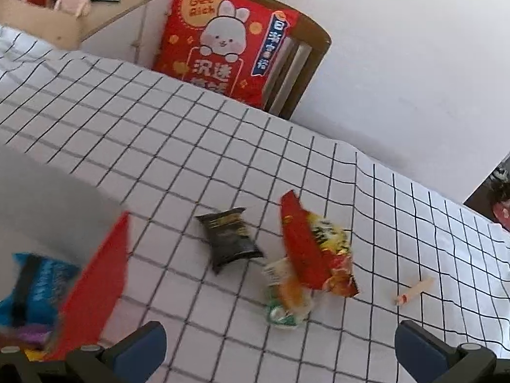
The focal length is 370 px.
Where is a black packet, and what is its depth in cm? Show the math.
Location: (229, 240)
Endpoints: (207, 244), (247, 230)
Span in pixels = √((247 - 207)² + (244 - 230)²) = 42 px
Real span ≈ 4.3 cm
Depth = focal length · real span / span in pixels = 370 · 4.3 / 42 = 37.9 cm
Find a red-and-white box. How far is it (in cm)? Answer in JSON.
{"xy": [99, 274], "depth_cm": 22.8}
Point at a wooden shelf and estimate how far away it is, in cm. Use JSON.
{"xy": [45, 18], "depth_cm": 45.5}
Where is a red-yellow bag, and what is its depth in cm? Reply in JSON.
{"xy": [317, 249], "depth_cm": 33.6}
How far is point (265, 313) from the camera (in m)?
0.35
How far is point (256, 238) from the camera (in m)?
0.41
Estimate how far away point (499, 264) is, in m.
0.56
